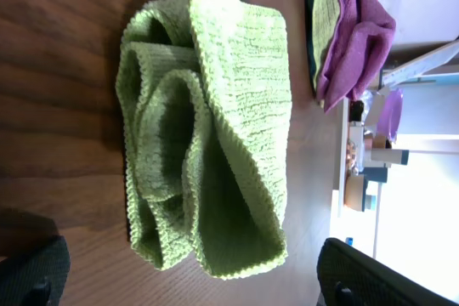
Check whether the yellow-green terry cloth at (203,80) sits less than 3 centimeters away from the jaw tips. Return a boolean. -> False
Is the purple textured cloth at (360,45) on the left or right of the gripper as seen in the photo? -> Right.
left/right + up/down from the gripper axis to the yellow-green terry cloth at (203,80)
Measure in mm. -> 6 millimeters to the right and 52 millimeters up.
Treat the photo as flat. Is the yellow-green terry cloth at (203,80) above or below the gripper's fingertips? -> Above.
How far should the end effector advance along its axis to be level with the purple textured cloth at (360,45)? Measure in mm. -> 349 millimeters.
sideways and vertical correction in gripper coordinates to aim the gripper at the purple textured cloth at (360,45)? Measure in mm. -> 244 millimeters to the right and 39 millimeters up.
